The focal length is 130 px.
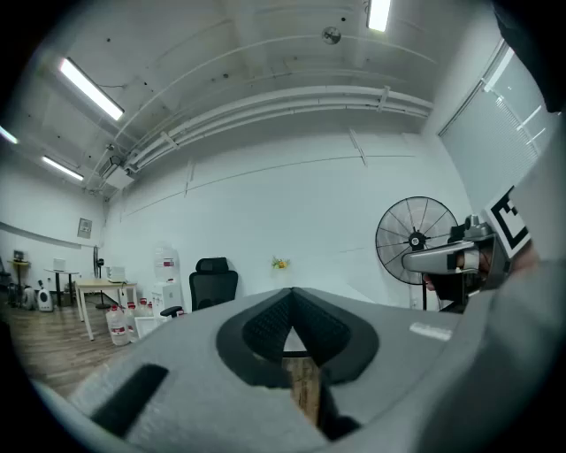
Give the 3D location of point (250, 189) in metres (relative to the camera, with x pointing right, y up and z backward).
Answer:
(-0.409, 0.413, -1.519)

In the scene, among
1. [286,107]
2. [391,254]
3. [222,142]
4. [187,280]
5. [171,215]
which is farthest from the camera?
[222,142]

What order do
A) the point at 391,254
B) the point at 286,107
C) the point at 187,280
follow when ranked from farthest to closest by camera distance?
the point at 187,280
the point at 286,107
the point at 391,254

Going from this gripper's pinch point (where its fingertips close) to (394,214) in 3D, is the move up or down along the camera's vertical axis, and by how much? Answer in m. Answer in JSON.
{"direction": "up", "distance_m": 0.155}

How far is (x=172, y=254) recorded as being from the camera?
141.1 centimetres

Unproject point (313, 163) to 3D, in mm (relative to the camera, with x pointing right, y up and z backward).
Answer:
(335, 734, -1491)

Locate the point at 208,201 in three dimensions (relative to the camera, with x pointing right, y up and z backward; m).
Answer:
(-0.998, 0.303, -1.575)

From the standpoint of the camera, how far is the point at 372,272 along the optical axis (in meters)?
1.150

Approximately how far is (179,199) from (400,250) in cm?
283.8

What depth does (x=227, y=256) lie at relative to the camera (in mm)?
1381

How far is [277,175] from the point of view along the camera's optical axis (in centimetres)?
151.3

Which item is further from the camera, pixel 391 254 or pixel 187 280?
pixel 187 280

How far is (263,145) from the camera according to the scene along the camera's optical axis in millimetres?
1655

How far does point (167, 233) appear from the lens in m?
1.582

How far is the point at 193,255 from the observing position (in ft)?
4.745

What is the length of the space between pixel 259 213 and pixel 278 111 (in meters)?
1.273

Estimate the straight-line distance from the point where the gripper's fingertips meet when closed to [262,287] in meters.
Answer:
1.316

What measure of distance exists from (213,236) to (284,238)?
0.843 m

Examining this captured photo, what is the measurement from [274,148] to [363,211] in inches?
52.61

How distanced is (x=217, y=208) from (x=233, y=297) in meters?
1.040

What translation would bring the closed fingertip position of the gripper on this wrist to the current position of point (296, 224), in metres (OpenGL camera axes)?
(0.108, 0.057, -1.247)

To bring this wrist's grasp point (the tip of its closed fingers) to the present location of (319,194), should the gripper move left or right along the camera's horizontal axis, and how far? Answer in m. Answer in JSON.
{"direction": "right", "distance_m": 0.362}

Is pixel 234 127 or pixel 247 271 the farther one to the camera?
pixel 234 127

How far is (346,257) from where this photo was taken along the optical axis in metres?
1.222

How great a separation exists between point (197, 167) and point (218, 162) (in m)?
0.404

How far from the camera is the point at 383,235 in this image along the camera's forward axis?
1163 mm
